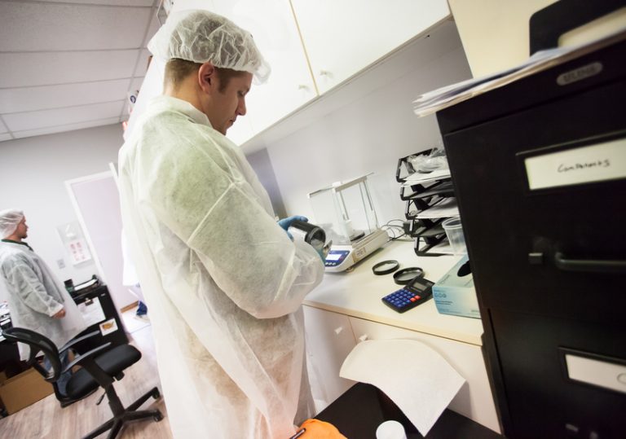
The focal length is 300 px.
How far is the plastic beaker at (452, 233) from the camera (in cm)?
94.8
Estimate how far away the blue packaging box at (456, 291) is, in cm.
66.4
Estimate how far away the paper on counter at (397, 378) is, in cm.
61.4
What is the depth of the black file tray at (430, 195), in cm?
108.0
